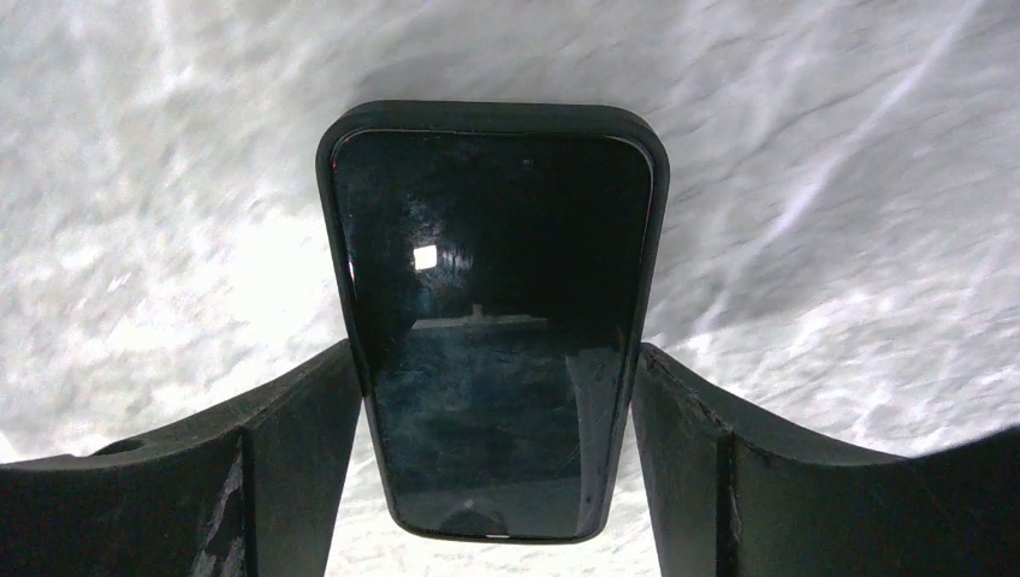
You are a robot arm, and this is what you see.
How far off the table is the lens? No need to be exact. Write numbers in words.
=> Twelve centimetres
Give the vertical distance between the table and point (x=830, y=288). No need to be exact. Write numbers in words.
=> Zero centimetres
